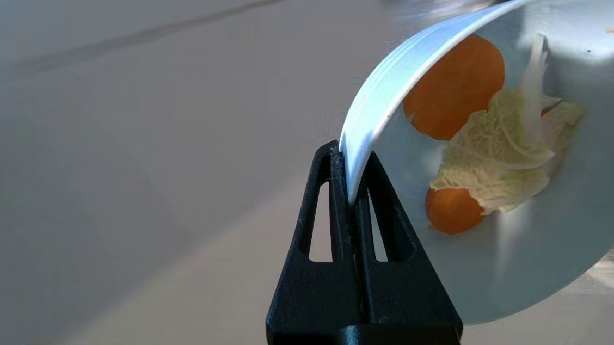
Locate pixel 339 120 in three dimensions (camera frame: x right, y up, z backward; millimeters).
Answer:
(32, 53, -358)

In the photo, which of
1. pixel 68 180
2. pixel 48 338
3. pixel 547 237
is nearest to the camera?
pixel 547 237

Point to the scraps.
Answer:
(487, 155)

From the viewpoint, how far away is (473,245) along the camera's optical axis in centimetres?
18.9

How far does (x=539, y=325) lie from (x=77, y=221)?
39.5 cm

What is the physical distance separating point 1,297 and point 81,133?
0.13 metres

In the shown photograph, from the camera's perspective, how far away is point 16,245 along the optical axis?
0.25 m

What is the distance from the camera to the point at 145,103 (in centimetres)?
31.6

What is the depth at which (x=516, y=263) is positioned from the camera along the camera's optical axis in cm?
18.3

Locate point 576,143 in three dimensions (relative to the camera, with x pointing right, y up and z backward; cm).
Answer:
(13.4, 1.5, -17.2)

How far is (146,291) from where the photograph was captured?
252mm

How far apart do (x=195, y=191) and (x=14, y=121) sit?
0.495ft

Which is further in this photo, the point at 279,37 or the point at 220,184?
the point at 279,37

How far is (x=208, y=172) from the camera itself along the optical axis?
30.2 centimetres

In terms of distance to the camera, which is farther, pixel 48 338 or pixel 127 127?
pixel 127 127

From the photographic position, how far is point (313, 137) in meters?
0.34

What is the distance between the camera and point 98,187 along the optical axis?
0.28 meters

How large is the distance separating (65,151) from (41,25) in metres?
0.14

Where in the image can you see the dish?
[591, 199]
